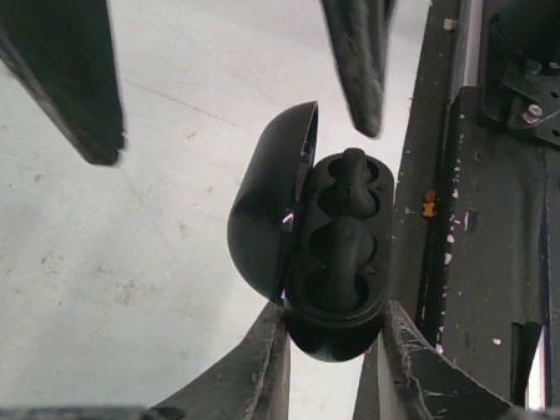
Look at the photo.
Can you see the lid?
yes
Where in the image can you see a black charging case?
(337, 340)
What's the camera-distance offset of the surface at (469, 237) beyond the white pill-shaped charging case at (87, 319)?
The camera can't see the white pill-shaped charging case from here.
